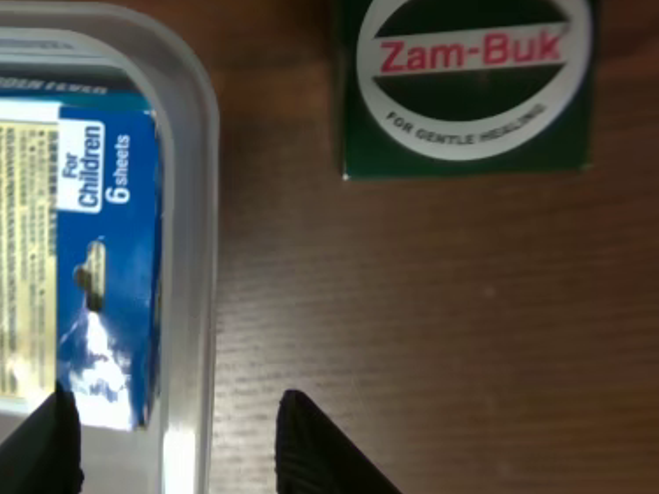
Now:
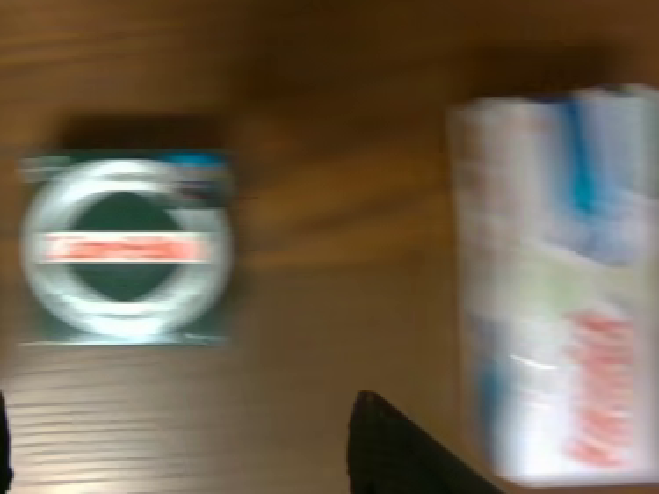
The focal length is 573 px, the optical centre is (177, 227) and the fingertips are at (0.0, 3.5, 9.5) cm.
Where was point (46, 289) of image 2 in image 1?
[383, 108]
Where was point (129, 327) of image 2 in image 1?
[470, 152]
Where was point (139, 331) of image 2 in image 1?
[481, 156]
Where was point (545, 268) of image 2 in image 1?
out of view
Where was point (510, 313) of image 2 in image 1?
out of view
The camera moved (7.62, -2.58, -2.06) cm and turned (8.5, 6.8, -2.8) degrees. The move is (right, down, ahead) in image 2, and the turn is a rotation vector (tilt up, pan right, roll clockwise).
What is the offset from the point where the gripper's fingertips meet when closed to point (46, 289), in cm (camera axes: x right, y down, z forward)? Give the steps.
Match in image 1: (383, 108)
Lens distortion: small
With the camera's turn undone = (383, 108) rotated by (-8.5, -6.8, 2.8) degrees = (309, 205)
Disparity in x = 309 − 46 = 263 px
Pixels from centre = 309 − 177 = 132 px
Depth = (focal length × move right − pixels from centre × move ahead) / disparity = (573 × 7.62 − 132 × (-2.06)) / 263 = (4366.26 − (-271.92)) / 263 = 4638.18 / 263 = 17.6 cm
Right of the camera = (x − centre x) × depth / focal length = (46 − 177) × 17.6 / 573 = -4.0 cm
Down from the camera = (y − centre y) × depth / focal length = (289 − 227) × 17.6 / 573 = 1.9 cm
Offset = (right, down, depth) − fingertips = (-4.0, 1.9, 17.6) − (0.0, 3.5, 9.5) = (-4.0, -1.6, 8.1) cm
Between the fingers? no
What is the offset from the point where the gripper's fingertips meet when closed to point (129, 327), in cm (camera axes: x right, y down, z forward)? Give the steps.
Match in image 1: (470, 152)
Lens distortion: small
With the camera's turn undone = (470, 152) rotated by (-8.5, -6.8, 2.8) degrees = (388, 251)
Disparity in x = 388 − 129 = 259 px
Pixels from centre = 388 − 177 = 211 px
Depth = (focal length × move right − pixels from centre × move ahead) / disparity = (573 × 7.62 − 211 × (-2.06)) / 259 = (4366.26 − (-434.66)) / 259 = 4800.92 / 259 = 18.5 cm
Right of the camera = (x − centre x) × depth / focal length = (129 − 177) × 18.5 / 573 = -1.5 cm
Down from the camera = (y − centre y) × depth / focal length = (327 − 227) × 18.5 / 573 = 3.2 cm
Offset = (right, down, depth) − fingertips = (-1.5, 3.2, 18.5) − (0.0, 3.5, 9.5) = (-1.5, -0.3, 9.0) cm
Between the fingers? no
